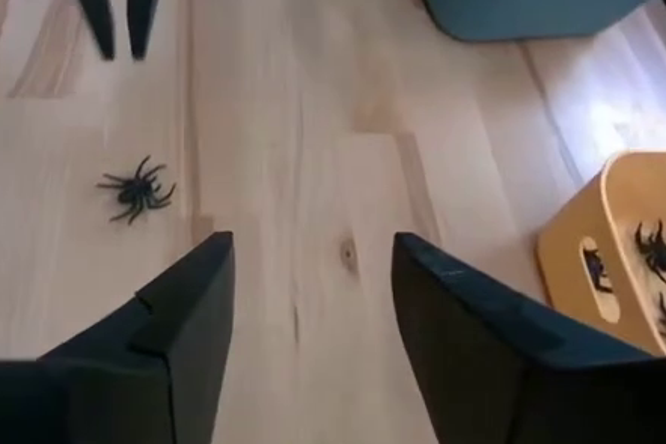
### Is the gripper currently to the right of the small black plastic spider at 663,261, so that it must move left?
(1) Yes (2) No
(2)

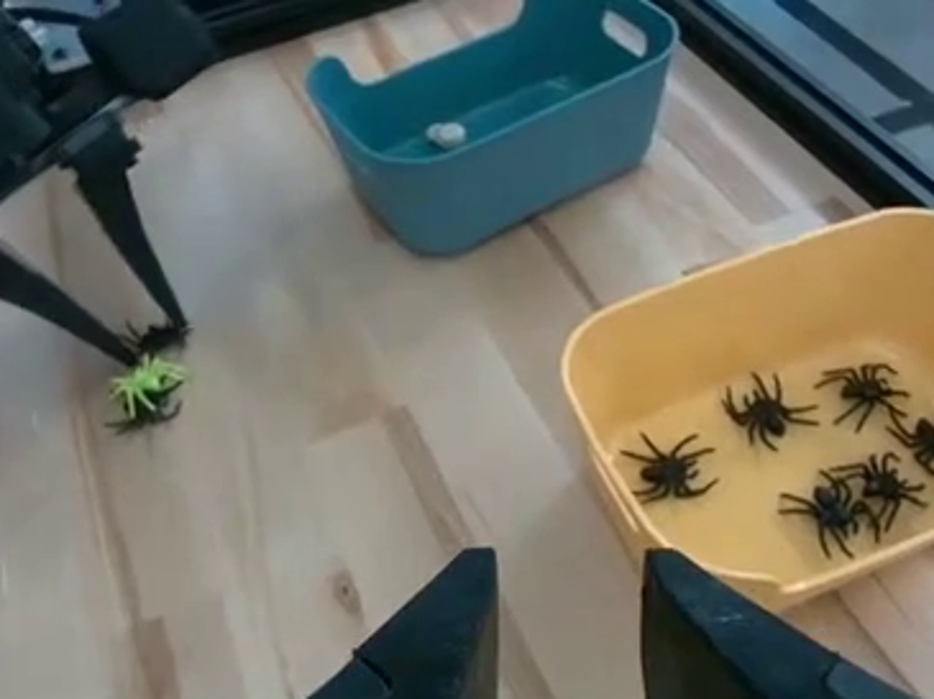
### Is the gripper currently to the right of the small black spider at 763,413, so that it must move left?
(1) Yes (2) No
(2)

